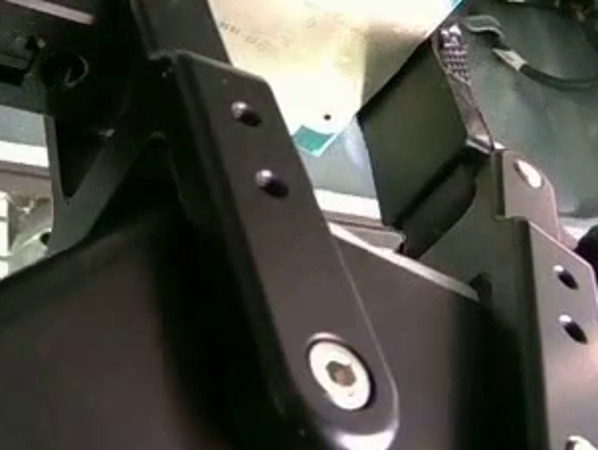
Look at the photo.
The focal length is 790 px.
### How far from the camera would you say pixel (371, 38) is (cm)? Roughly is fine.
15 centimetres

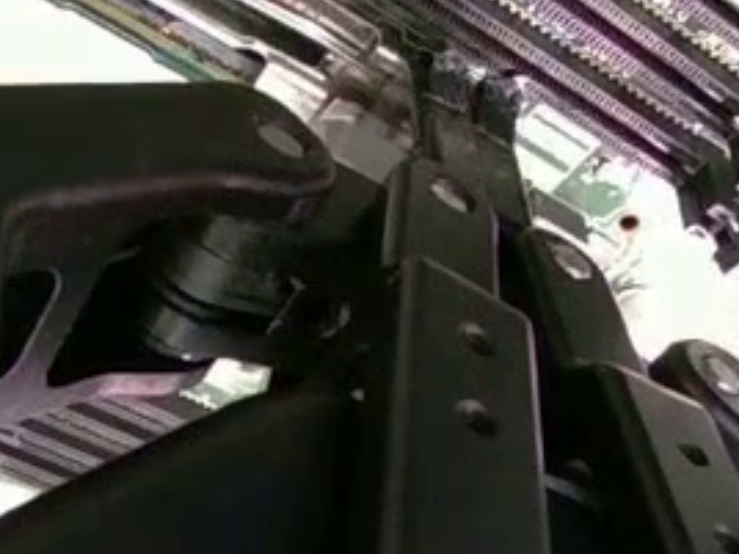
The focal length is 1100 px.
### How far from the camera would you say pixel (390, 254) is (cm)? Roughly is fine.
11 centimetres

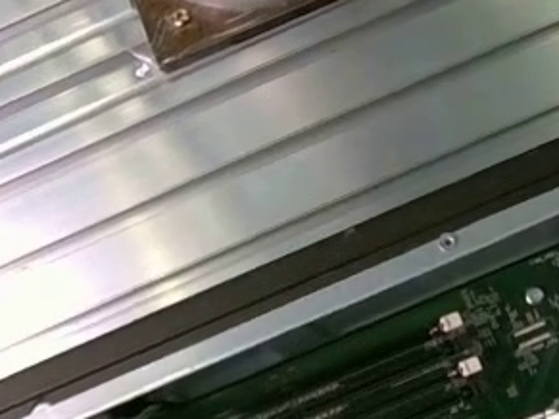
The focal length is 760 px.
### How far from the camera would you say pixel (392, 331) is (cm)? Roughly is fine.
33 centimetres

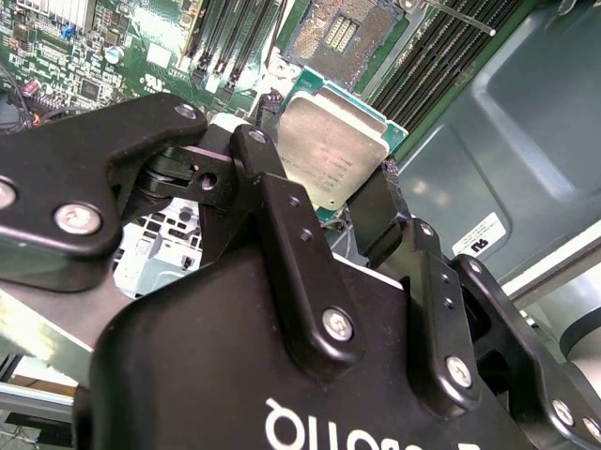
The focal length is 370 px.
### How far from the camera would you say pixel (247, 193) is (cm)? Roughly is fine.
10 centimetres

